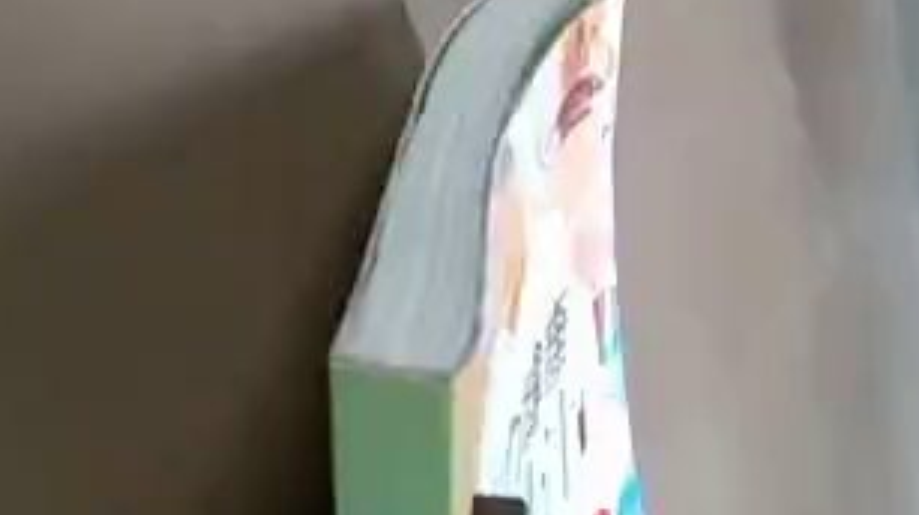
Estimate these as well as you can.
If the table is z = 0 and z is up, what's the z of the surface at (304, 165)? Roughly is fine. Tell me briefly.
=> Its height is 0 millimetres.
